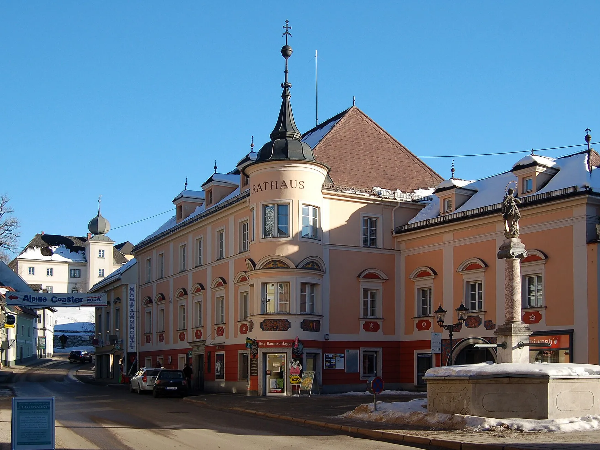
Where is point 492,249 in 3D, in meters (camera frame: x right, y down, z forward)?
(8.07, 1.02, 32.97)

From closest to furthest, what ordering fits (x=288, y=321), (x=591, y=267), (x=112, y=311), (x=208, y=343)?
(x=591, y=267)
(x=288, y=321)
(x=208, y=343)
(x=112, y=311)

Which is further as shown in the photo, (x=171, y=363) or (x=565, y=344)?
(x=171, y=363)

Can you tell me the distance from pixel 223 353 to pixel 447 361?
14.9 m

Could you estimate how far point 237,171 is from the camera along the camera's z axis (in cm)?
4848

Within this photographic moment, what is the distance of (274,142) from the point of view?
35.9 m

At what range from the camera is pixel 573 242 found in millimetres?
29380

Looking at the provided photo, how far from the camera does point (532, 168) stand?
3209 cm

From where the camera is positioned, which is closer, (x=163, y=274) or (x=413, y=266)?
(x=413, y=266)

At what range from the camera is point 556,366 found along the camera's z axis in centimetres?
1856

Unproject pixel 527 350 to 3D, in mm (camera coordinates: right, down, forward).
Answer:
(5828, 3213, 20174)

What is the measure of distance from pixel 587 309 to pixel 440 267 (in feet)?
27.4

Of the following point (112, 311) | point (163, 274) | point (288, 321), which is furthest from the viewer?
point (112, 311)

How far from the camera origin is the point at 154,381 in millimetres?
37243

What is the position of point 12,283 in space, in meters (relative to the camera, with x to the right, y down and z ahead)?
(-19.11, 3.92, 53.27)

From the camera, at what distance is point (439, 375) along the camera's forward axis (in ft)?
65.2

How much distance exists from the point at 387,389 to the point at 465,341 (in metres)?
10.3

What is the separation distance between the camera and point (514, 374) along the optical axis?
18.1m

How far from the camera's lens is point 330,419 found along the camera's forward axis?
854 inches

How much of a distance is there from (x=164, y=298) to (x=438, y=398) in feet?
101

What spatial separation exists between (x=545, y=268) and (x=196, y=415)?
47.8 feet

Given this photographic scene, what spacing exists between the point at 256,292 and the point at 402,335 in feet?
25.0

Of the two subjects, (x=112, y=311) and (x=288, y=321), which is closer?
(x=288, y=321)
